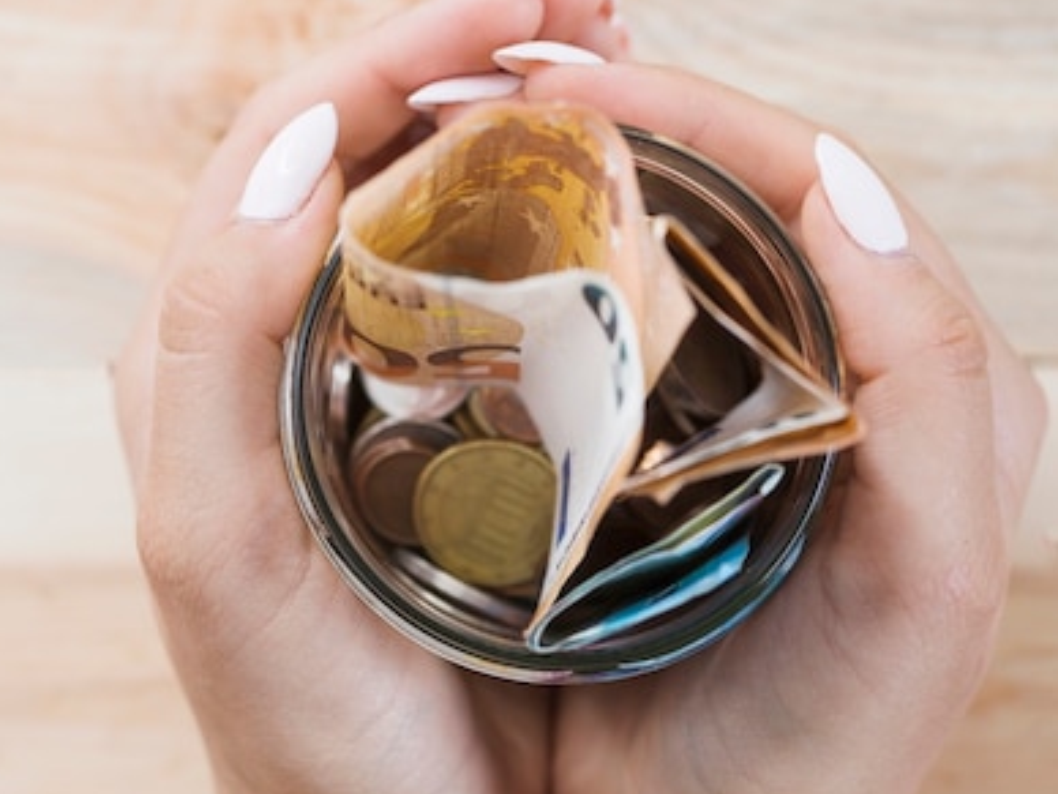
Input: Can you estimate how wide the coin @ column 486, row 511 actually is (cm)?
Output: 2.4 centimeters
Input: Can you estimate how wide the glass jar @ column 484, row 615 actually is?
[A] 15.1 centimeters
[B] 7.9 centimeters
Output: [B]
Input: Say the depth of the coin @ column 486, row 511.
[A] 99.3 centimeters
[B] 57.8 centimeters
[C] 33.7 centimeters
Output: [C]
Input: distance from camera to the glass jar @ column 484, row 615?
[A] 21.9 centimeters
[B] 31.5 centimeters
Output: [B]
